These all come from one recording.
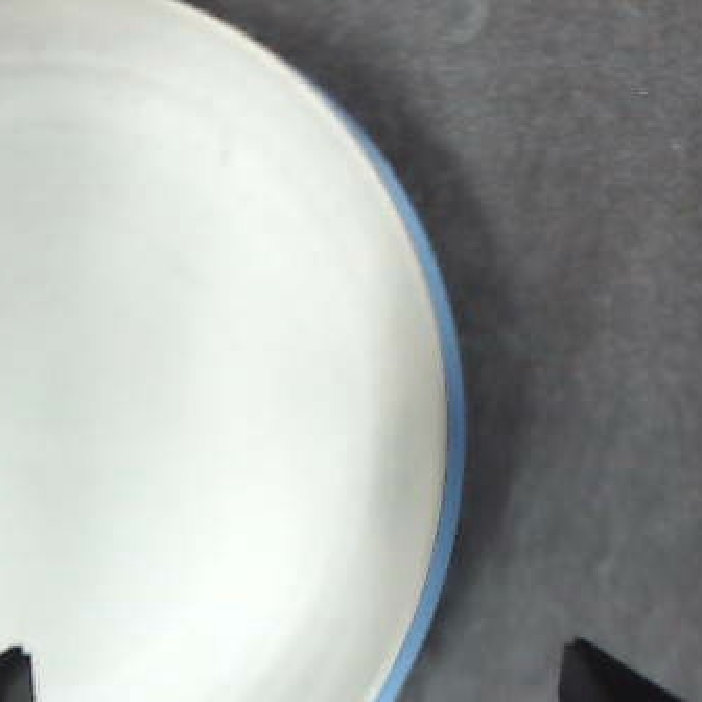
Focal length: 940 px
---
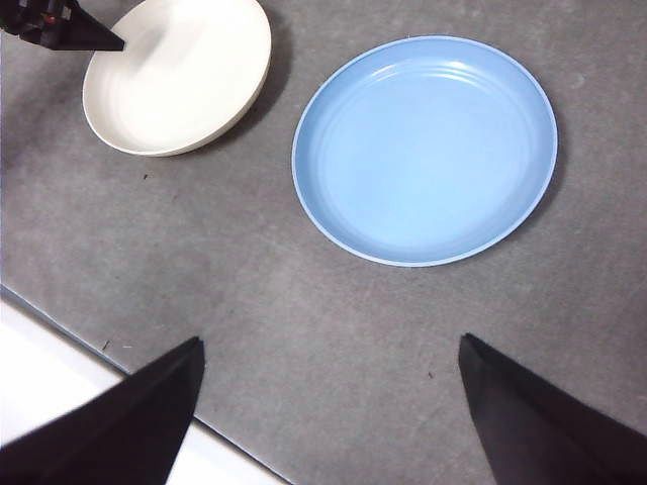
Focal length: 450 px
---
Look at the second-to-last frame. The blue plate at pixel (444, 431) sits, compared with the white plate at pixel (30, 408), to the right in the photo.
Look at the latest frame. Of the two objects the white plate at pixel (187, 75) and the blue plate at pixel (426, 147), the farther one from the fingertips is the white plate.
